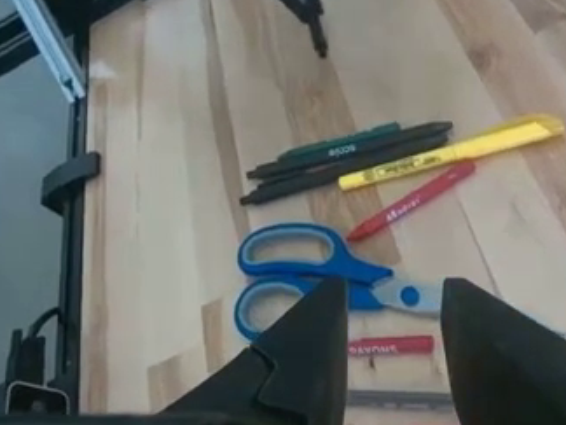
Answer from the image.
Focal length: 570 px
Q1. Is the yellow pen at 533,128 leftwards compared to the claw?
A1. no

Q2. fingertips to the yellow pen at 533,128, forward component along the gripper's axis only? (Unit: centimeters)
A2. approx. 22.5 cm

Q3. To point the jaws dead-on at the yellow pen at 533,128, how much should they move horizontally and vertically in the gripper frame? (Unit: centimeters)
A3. right: 10.0 cm, down: 2.0 cm

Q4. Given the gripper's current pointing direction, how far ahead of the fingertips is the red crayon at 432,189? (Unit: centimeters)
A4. approx. 22.5 cm

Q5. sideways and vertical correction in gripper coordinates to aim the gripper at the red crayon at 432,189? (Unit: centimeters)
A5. right: 4.3 cm, down: 5.7 cm

